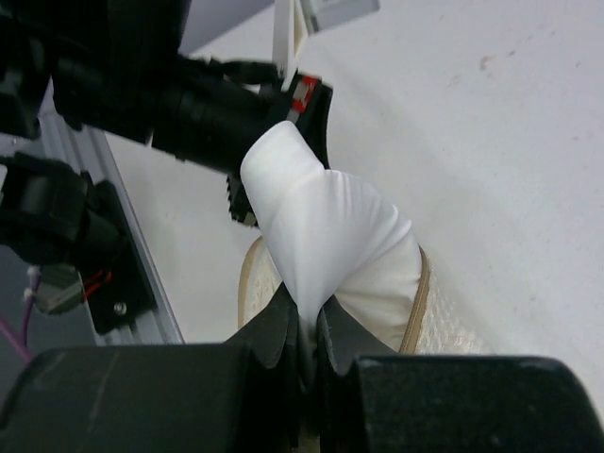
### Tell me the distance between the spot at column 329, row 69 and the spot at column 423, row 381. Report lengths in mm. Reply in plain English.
The distance separating the spot at column 329, row 69 and the spot at column 423, row 381 is roughly 511mm.

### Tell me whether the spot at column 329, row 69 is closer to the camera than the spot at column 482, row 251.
no

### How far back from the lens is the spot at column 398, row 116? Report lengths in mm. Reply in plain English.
Along the camera's viewing axis, the spot at column 398, row 116 is 437mm out.

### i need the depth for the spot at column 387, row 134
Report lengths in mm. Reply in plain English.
The spot at column 387, row 134 sits 431mm from the camera.

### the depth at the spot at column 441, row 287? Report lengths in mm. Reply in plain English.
Along the camera's viewing axis, the spot at column 441, row 287 is 352mm out.

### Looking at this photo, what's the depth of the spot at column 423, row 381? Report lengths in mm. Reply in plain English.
Seen from the camera, the spot at column 423, row 381 lies at a depth of 33mm.

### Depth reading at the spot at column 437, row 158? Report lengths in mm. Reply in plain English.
The spot at column 437, row 158 lies at roughly 405mm from the camera.

